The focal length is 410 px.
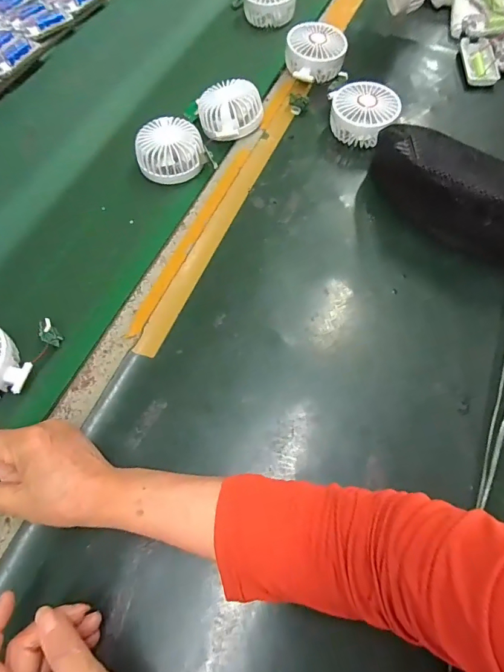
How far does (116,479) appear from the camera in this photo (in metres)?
0.330

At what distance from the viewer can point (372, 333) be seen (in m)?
0.447

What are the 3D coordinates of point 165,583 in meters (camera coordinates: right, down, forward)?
(-0.072, 0.206, 0.343)

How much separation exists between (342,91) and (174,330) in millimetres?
383

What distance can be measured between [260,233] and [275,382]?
186mm

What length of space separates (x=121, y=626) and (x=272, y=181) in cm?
49.7

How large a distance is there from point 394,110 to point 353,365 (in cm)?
34.9

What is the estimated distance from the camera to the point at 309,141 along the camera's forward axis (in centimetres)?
56.5

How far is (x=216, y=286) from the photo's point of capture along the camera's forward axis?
466 mm

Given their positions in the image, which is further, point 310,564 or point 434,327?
point 434,327

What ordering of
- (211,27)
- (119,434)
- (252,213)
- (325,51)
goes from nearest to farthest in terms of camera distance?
(119,434)
(252,213)
(325,51)
(211,27)

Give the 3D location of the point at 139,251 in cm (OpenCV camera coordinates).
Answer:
(-14.0, -10.5, 51.3)

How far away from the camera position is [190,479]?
340mm

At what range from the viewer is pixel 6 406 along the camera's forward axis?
422 mm

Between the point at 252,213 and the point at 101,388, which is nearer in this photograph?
the point at 101,388

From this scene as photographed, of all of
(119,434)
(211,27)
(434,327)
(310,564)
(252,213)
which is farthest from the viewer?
(211,27)

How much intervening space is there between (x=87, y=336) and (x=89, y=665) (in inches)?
11.61

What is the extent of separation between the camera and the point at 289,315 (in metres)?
0.446

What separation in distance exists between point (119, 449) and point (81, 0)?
2.651 feet

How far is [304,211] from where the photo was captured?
1.683 feet

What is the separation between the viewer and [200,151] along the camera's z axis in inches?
21.15

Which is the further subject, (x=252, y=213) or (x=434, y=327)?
(x=252, y=213)

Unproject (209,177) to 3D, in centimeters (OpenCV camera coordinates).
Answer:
(-5.6, -20.8, 54.3)
